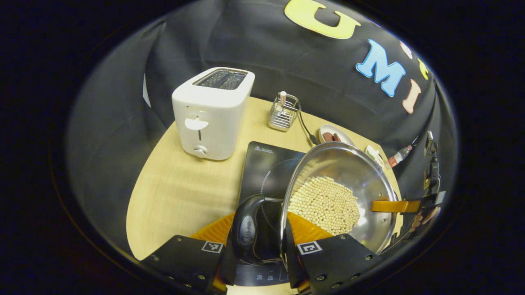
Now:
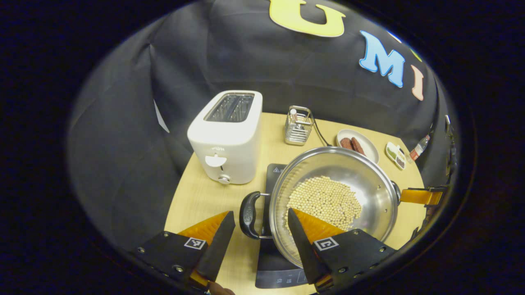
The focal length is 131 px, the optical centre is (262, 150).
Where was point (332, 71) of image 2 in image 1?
[326, 69]
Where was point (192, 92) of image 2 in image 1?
[183, 67]
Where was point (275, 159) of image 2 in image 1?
[255, 140]
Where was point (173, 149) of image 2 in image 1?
[150, 122]
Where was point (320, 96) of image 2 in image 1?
[308, 90]
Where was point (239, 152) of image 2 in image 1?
[223, 118]
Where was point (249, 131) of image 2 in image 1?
[238, 99]
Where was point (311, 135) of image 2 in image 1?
[294, 124]
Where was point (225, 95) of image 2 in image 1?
[218, 70]
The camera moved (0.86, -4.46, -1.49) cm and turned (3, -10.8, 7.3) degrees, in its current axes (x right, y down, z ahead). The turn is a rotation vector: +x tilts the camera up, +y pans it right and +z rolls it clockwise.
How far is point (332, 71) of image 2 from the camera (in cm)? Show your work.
Same point in image 1: (326, 69)
Lens distortion: too large to triangulate
Estimated depth ≈ 39.3 cm
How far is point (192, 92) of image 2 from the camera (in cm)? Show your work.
Same point in image 1: (183, 67)
Lens distortion: too large to triangulate
Estimated depth ≈ 48.4 cm
